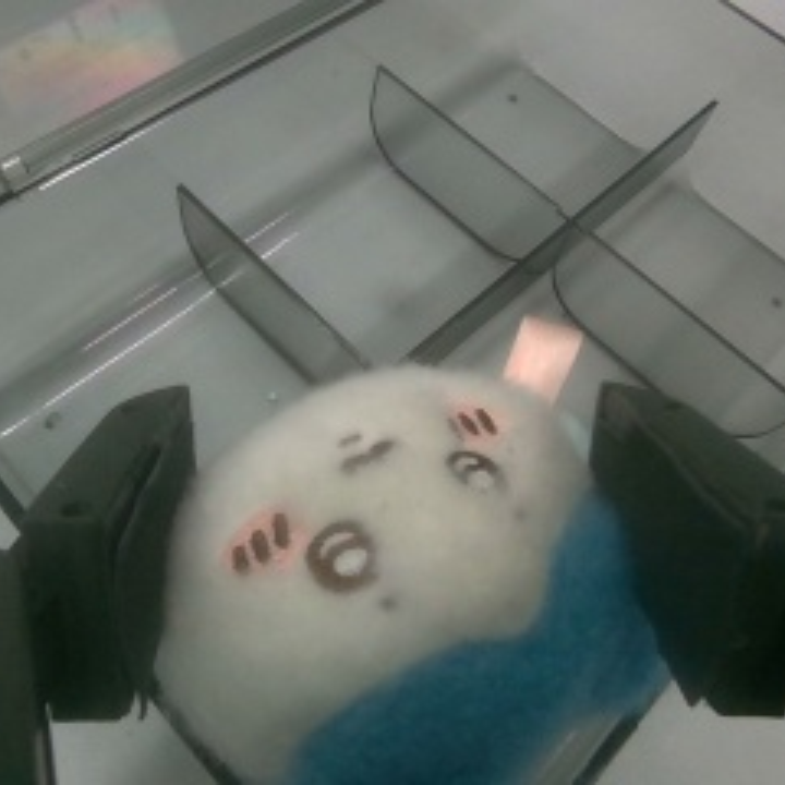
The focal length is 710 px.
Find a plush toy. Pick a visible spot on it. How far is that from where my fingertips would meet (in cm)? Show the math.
Where the fingertips would meet: at (384, 439), depth ~ 11.4 cm
Plush toy: at (407, 629), depth ~ 6.6 cm
Forward = object depth - fingertip depth = 6.6 - 11.4 = -4.8 cm
Right of the fingertips ~ -0.2 cm
Down from the fingertips ~ 1.5 cm
Distance = sqrt(forward**2 + right**2 + down**2) = sqrt((-4.8)**2 + (-0.2)**2 + 1.5**2) = 5.0 cm
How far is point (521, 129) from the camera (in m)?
0.197
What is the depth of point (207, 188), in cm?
17.5
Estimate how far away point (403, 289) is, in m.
0.170
